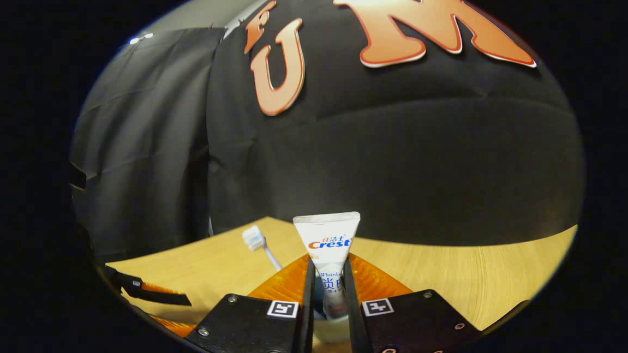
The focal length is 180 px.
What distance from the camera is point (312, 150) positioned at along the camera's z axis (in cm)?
38.7

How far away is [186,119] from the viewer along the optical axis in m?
0.574

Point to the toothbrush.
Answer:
(257,241)

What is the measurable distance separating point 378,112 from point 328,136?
0.395 feet

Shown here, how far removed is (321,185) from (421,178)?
22.0cm

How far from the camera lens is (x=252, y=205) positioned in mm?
638

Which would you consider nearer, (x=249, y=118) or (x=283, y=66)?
(x=283, y=66)

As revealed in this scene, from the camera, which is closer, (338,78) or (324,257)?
(324,257)

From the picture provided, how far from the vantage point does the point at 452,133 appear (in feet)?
0.619

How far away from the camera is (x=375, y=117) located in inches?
10.56

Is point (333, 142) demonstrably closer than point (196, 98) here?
Yes

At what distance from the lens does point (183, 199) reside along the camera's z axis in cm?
57.5

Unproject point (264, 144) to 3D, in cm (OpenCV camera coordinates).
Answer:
(-15.1, -11.0, 51.1)

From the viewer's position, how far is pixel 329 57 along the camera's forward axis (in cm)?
28.1

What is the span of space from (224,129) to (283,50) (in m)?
0.412

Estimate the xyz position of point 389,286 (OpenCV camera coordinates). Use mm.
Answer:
(46, 78, 81)

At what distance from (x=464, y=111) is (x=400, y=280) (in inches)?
12.19

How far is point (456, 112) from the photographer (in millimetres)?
172
